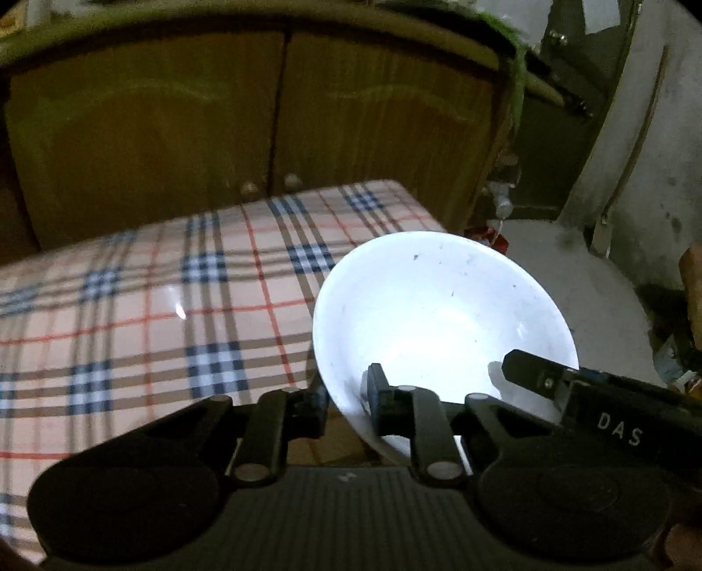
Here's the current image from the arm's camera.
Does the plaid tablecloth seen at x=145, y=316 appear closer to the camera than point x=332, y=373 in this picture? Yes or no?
no
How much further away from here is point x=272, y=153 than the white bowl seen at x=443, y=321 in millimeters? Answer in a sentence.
The front-to-back separation from the white bowl seen at x=443, y=321 back to point x=272, y=153 is 185 mm.
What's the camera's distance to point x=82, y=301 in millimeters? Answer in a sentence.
Measured from the camera, point x=82, y=301 is 210 mm away.
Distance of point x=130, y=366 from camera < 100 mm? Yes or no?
no
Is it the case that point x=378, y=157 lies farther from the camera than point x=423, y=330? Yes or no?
yes
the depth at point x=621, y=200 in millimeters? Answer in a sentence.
Point x=621, y=200 appears at a camera distance of 1458 mm.
